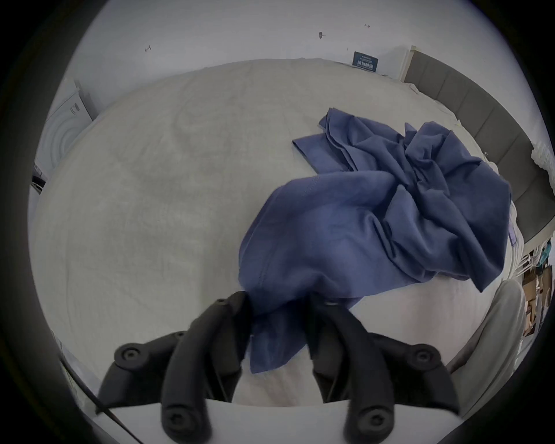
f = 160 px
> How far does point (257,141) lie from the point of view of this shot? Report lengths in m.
It's about 0.185 m away.
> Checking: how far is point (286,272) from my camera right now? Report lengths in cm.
Around 12.8 cm.
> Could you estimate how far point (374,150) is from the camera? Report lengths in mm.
Close to 187 mm.
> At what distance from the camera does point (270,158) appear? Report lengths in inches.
I'd say 6.7 in.
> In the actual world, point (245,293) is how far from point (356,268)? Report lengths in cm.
My estimate is 10.2 cm.
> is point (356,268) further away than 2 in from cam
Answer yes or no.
Yes.
